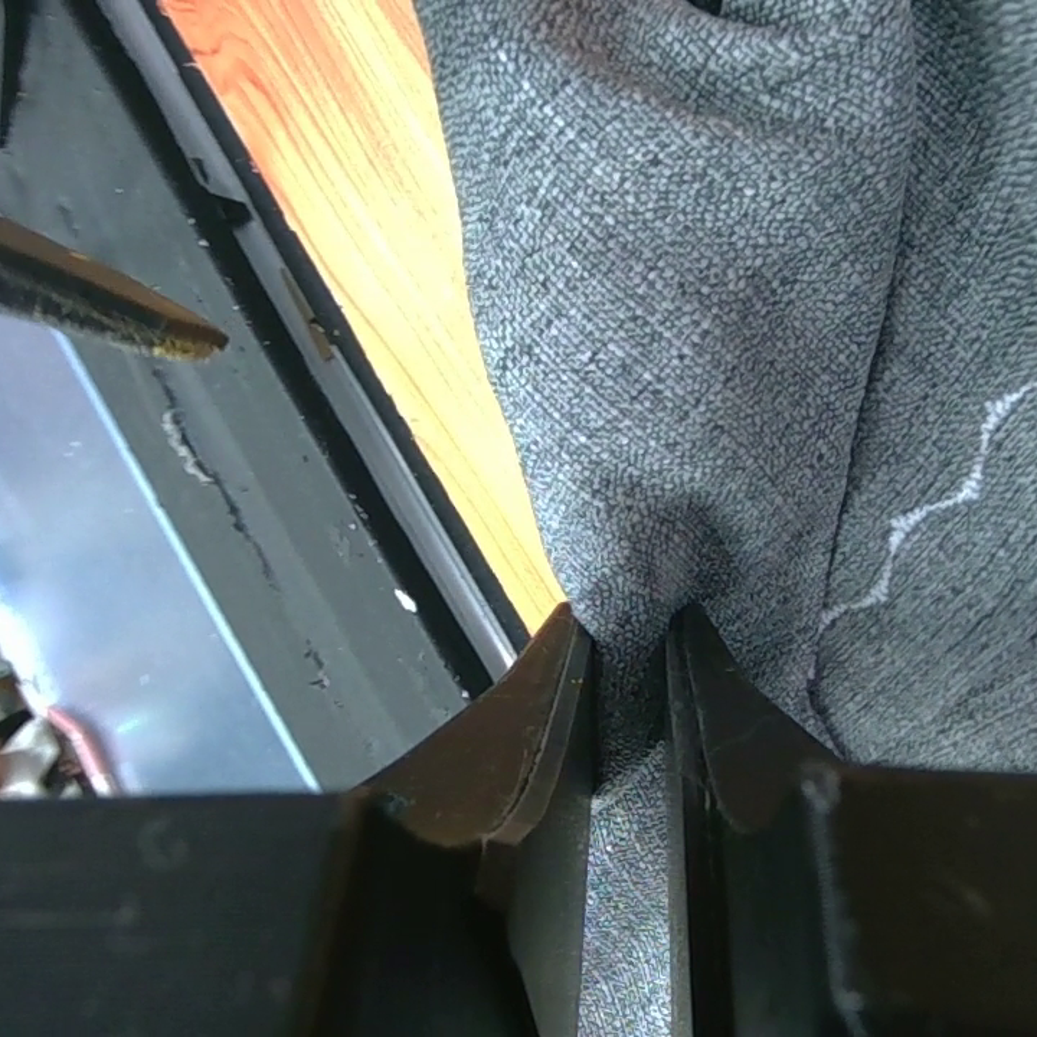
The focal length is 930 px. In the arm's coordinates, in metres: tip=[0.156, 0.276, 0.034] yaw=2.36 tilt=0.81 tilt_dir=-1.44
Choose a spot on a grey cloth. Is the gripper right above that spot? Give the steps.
Grey cloth: pixel (1020, 304)
Spot straight below the gripper: (704, 573)
Offset right in the picture ≈ 0.050 m
Offset up in the picture ≈ 0.054 m
Picture right, in the arm's axes = (cos(yaw), sin(yaw)) = (cos(2.36), sin(2.36)) = (-0.710, 0.704)
Picture up, in the arm's axes = (-sin(yaw), cos(yaw)) = (-0.704, -0.710)
Move = offset right × picture right + offset up × picture up = 0.050 × (-0.710, 0.704) + 0.054 × (-0.704, -0.710) = (-0.074, -0.003) m
New position = tip + move = (0.156, 0.276) + (-0.074, -0.003) = (0.082, 0.273) m
Length of the move = √((-0.074)² + (-0.003)²) = 0.074 m
Lined up (within 0.02 m)? 0.074 ≥ 0.02, so no
